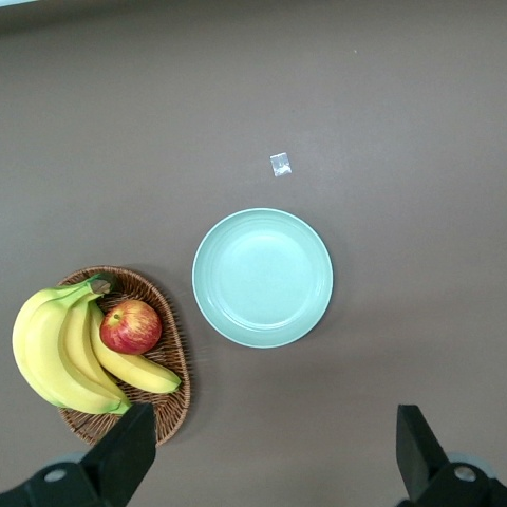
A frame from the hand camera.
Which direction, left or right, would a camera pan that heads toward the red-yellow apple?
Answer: left
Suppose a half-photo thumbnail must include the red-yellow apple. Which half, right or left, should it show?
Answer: left
